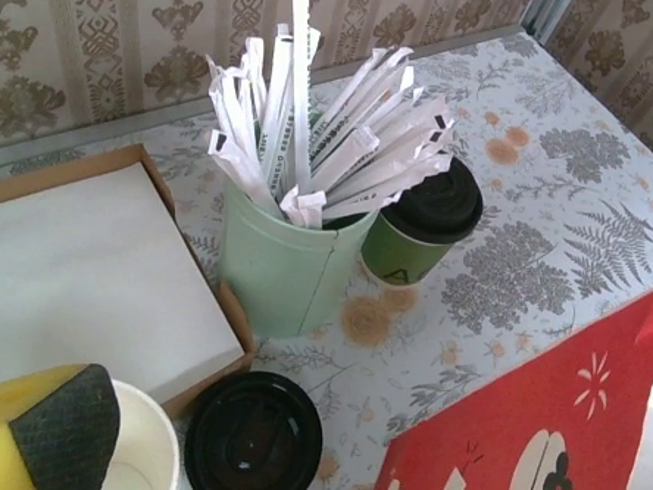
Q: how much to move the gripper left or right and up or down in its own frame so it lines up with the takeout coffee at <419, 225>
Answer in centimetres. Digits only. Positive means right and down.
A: 2.4, 14.5
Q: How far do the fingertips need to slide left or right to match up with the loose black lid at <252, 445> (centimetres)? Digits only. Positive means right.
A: -9.2
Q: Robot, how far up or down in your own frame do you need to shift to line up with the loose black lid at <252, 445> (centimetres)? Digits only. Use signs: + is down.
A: 26.1
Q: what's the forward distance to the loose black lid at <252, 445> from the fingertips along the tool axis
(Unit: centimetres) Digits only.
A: 20.1
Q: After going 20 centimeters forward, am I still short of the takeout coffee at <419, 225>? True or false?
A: true
